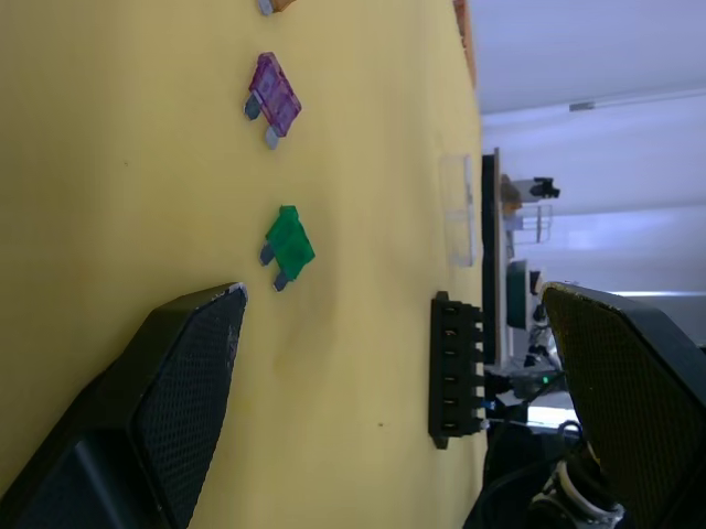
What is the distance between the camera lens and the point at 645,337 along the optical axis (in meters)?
0.066

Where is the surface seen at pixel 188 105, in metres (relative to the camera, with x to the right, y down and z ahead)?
(-0.036, -0.035, 0.092)

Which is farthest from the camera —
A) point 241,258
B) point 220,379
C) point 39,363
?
point 241,258

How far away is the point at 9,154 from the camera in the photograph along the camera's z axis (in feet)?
0.200

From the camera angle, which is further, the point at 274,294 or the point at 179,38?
the point at 274,294

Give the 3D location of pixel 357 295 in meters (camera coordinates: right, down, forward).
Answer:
(0.002, 0.012, 0.175)

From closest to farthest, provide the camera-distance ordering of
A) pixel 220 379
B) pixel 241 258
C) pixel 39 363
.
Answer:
pixel 39 363, pixel 220 379, pixel 241 258

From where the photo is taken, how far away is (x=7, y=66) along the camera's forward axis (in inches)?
2.38

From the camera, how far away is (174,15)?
0.089 m

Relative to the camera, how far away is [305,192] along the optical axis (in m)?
0.137

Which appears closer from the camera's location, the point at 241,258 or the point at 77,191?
the point at 77,191

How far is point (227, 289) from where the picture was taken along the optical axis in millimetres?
87

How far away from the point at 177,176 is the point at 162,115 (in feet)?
0.040

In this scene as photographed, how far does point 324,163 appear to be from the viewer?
0.496 feet

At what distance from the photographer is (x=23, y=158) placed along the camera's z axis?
63 mm

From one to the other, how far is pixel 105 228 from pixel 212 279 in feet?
0.089

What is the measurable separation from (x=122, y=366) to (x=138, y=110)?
4.8 cm

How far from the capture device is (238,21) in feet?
0.355

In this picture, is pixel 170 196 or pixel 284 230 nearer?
pixel 170 196

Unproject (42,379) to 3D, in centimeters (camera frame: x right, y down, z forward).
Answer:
(-4.5, 1.6, 6.1)

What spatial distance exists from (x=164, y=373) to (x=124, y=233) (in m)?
0.029

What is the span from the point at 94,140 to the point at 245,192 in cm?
4.0

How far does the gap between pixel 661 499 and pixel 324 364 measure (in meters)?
0.097
